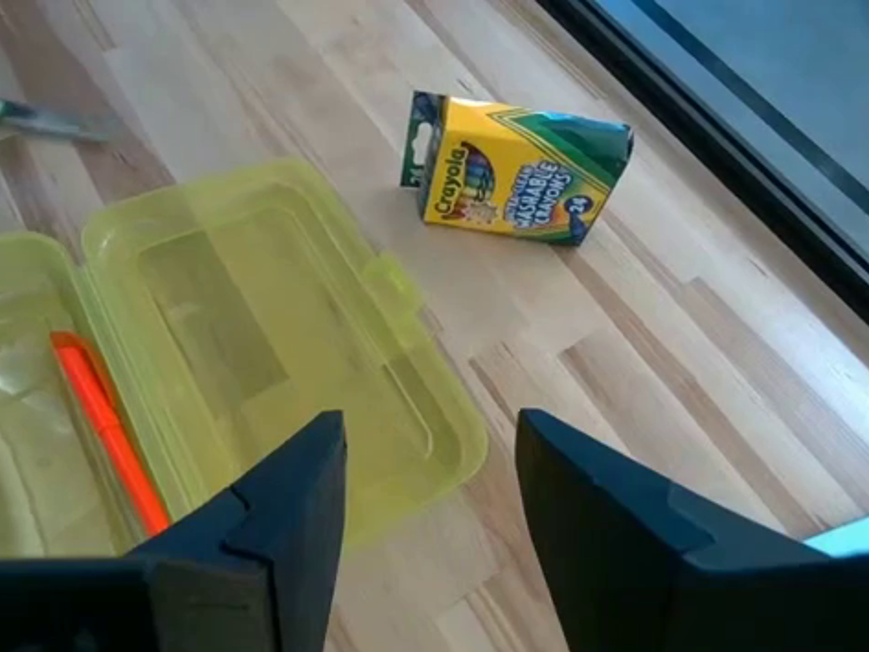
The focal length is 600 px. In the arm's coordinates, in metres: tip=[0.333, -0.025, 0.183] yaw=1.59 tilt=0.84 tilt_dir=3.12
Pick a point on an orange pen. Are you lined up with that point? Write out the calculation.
Orange pen: pixel (89, 379)
Going straight down, the gripper lands at: (387, 560)
Offset right in the picture: about -0.153 m
Offset up in the picture: about 0.084 m
Picture right, in the arm's axes = (cos(yaw), sin(yaw)) = (cos(1.59), sin(1.59)) = (-0.019, 1.000)
Picture up, in the arm's axes = (-sin(yaw), cos(yaw)) = (-1.000, -0.019)
Move = offset right * picture right + offset up * picture up = -0.153 * (-0.019, 1.000) + 0.084 * (-1.000, -0.019) = (-0.081, -0.155) m
Target = tip + move = (0.333, -0.025) + (-0.081, -0.155) = (0.252, -0.180) m
Distance to move = sqrt((-0.081)^2 + (-0.155)^2) = 0.175 m
Lined up (within 0.02 m)? 0.175 >= 0.02, so no
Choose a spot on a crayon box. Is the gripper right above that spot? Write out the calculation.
Crayon box: pixel (517, 171)
Going straight down, the gripper lands at: (387, 560)
Offset right in the picture: about 0.068 m
Offset up in the picture: about 0.191 m
Picture right, in the arm's axes = (cos(yaw), sin(yaw)) = (cos(1.59), sin(1.59)) = (-0.019, 1.000)
Picture up, in the arm's axes = (-sin(yaw), cos(yaw)) = (-1.000, -0.019)
Move = offset right * picture right + offset up * picture up = 0.068 * (-0.019, 1.000) + 0.191 * (-1.000, -0.019) = (-0.192, 0.064) m
Target = tip + move = (0.333, -0.025) + (-0.192, 0.064) = (0.141, 0.039) m
Distance to move = sqrt((-0.192)^2 + 0.064^2) = 0.202 m
Lined up (within 0.02 m)? 0.202 >= 0.02, so no
